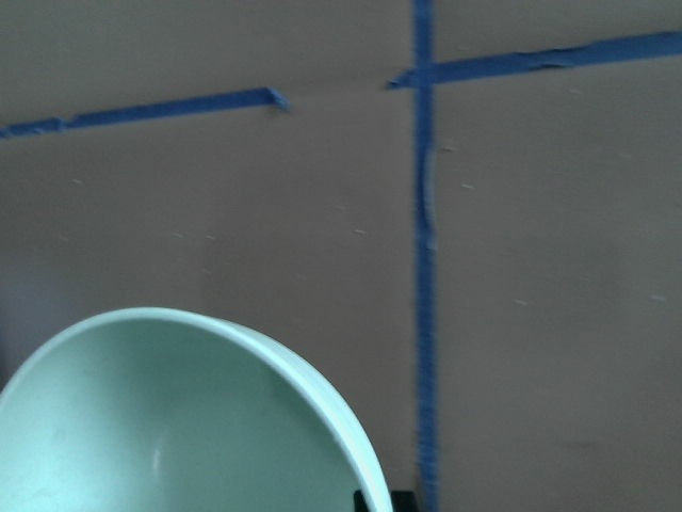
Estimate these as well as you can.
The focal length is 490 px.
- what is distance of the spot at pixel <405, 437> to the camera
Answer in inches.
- I'd say 9.9 inches.
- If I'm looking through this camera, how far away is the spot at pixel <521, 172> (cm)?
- It's 22.5 centimeters away.
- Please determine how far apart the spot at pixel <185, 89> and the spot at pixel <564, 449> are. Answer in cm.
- About 28.7 centimeters.
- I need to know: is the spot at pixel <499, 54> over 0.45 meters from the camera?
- no
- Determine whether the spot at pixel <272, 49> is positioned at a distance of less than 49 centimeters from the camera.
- yes
